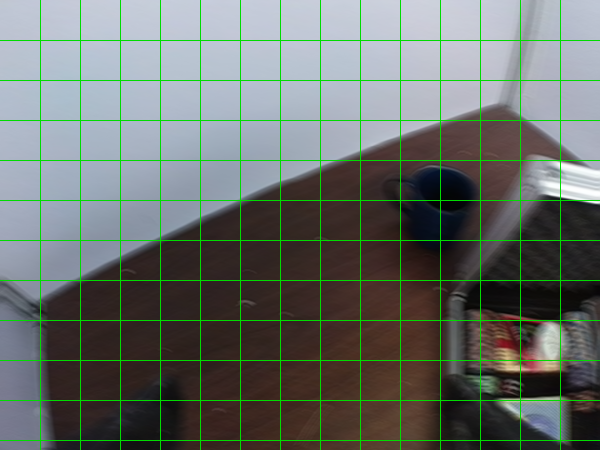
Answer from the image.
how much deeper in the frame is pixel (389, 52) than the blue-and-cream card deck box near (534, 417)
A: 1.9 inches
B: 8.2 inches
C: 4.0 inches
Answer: B
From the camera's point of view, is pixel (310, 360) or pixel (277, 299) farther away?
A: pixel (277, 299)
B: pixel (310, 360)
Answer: A
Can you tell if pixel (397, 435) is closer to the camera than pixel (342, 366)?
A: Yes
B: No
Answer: A
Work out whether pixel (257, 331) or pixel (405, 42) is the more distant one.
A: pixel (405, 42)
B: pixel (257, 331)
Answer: A
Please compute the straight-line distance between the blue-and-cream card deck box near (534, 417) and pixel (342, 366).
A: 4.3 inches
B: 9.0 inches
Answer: B
